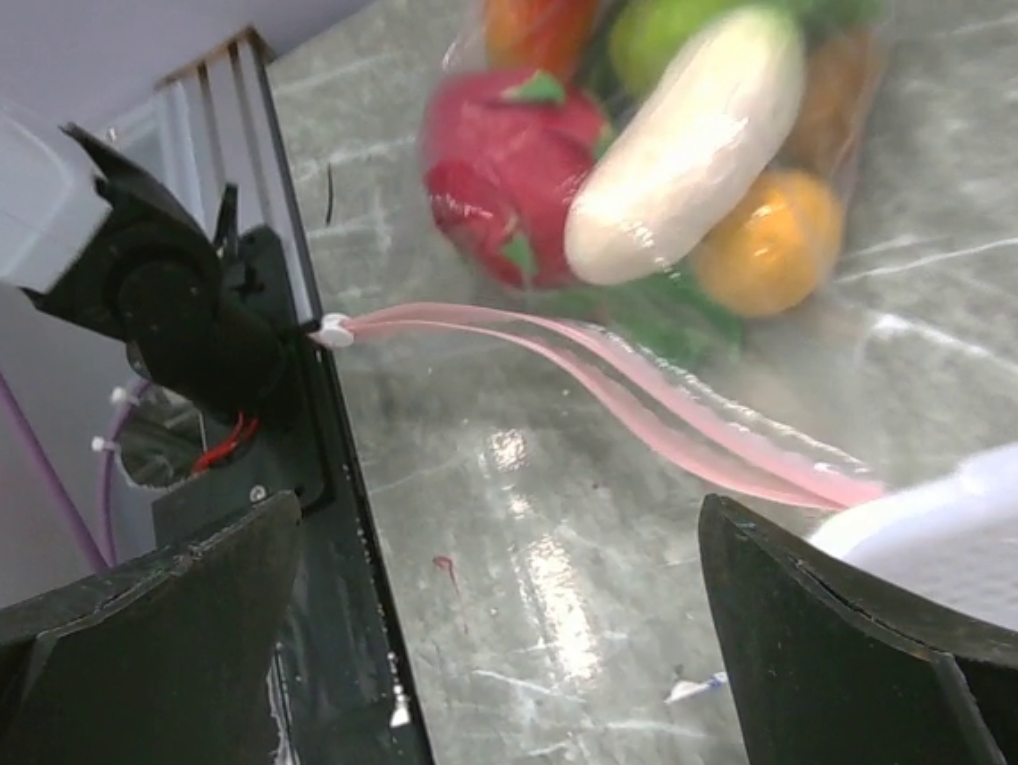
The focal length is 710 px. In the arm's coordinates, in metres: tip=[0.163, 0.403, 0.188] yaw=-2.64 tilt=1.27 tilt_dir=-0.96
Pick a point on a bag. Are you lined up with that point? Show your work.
Bag: pixel (636, 170)
Spot straight below the gripper: (649, 610)
Gap right in the image: about 0.024 m
Gap up in the image: about 0.146 m
Image right, in the arm's axes = (cos(yaw), sin(yaw)) = (cos(-2.64), sin(-2.64)) = (-0.877, -0.481)
Image up, in the arm's axes = (-sin(yaw), cos(yaw)) = (0.481, -0.877)
Move = gap right * image right + gap up * image up = 0.024 * (-0.877, -0.481) + 0.146 * (0.481, -0.877) = (0.049, -0.140) m
Goal = tip + move = (0.163, 0.403) + (0.049, -0.140) = (0.212, 0.263) m
Distance to move = sqrt(0.049^2 + (-0.140)^2) = 0.148 m
Lined up (within 0.02 m)? 0.148 >= 0.02, so no
